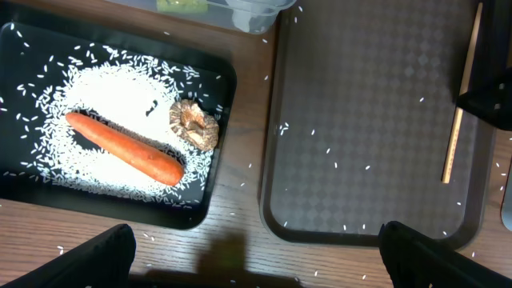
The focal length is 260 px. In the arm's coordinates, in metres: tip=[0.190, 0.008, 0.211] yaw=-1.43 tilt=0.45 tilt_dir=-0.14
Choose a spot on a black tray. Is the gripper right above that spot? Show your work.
Black tray: at (56, 31)
Going straight down, the gripper lands at: (233, 167)
Offset right in the picture ≈ -0.194 m
Offset up in the picture ≈ 0.150 m
Picture right, in the arm's axes = (cos(yaw), sin(yaw)) = (cos(-1.43), sin(-1.43)) = (0.140, -0.990)
Picture up, in the arm's axes = (-sin(yaw), cos(yaw)) = (0.990, 0.140)
Move = offset right × picture right + offset up × picture up = -0.194 × (0.140, -0.990) + 0.150 × (0.990, 0.140) = (0.121, 0.213) m
New position = tip + move = (0.190, 0.008) + (0.121, 0.213) = (0.311, 0.221) m
Distance to move = √(0.121² + 0.213²) = 0.245 m
Lined up (within 0.02 m)? 0.245 ≥ 0.02, so no
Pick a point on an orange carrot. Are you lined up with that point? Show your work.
Orange carrot: at (145, 157)
Going straight down, the gripper lands at: (233, 167)
Offset right in the picture ≈ -0.094 m
Offset up in the picture ≈ 0.014 m
Picture right, in the arm's axes = (cos(yaw), sin(yaw)) = (cos(-1.43), sin(-1.43)) = (0.140, -0.990)
Picture up, in the arm's axes = (-sin(yaw), cos(yaw)) = (0.990, 0.140)
Move = offset right × picture right + offset up × picture up = -0.094 × (0.140, -0.990) + 0.014 × (0.990, 0.140) = (0.001, 0.095) m
New position = tip + move = (0.190, 0.008) + (0.001, 0.095) = (0.191, 0.103) m
Distance to move = √(0.001² + 0.095²) = 0.095 m
Lined up (within 0.02 m)? 0.095 ≥ 0.02, so no
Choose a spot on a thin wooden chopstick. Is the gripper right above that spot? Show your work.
Thin wooden chopstick: at (466, 76)
Going straight down, the gripper lands at: (233, 167)
Offset right in the picture ≈ 0.307 m
Offset up in the picture ≈ 0.119 m
Picture right, in the arm's axes = (cos(yaw), sin(yaw)) = (cos(-1.43), sin(-1.43)) = (0.140, -0.990)
Picture up, in the arm's axes = (-sin(yaw), cos(yaw)) = (0.990, 0.140)
Move = offset right × picture right + offset up × picture up = 0.307 × (0.140, -0.990) + 0.119 × (0.990, 0.140) = (0.161, -0.287) m
New position = tip + move = (0.190, 0.008) + (0.161, -0.287) = (0.351, -0.279) m
Distance to move = √(0.161² + (-0.287)²) = 0.329 m
Lined up (within 0.02 m)? 0.329 ≥ 0.02, so no
